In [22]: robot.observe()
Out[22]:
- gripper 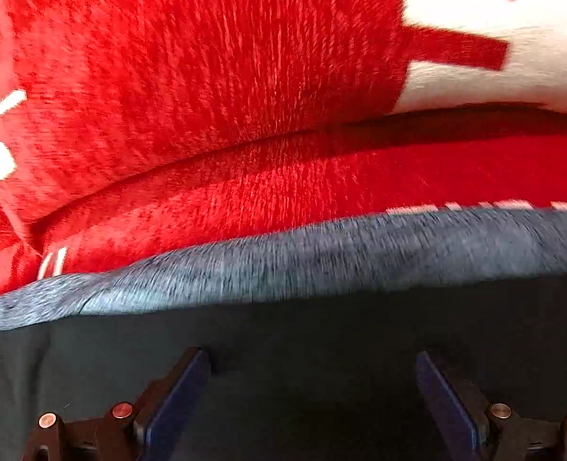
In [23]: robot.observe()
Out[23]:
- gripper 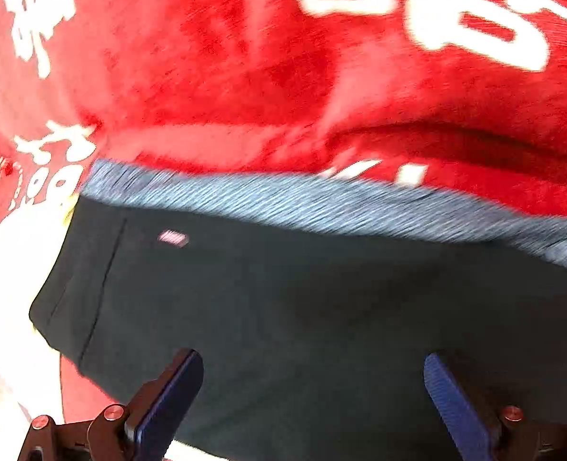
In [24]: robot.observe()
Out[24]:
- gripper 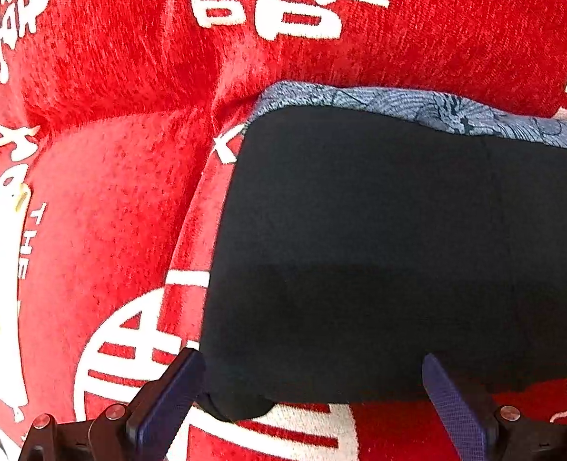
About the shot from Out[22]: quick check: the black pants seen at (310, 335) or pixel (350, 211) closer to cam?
the black pants seen at (310, 335)
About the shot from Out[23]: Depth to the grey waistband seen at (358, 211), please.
around 17.3 cm
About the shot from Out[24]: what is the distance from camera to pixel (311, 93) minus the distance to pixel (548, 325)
around 7.2 cm
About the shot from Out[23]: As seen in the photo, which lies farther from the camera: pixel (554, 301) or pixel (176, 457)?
pixel (176, 457)
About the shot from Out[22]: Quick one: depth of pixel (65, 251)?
around 18.8 cm
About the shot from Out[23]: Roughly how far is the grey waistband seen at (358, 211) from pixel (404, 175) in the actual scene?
around 3.7 cm
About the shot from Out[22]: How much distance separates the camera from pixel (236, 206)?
around 16.6 cm
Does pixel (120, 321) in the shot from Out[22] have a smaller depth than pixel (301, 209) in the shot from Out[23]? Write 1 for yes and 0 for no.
1
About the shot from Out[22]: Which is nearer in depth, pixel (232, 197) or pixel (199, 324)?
pixel (199, 324)
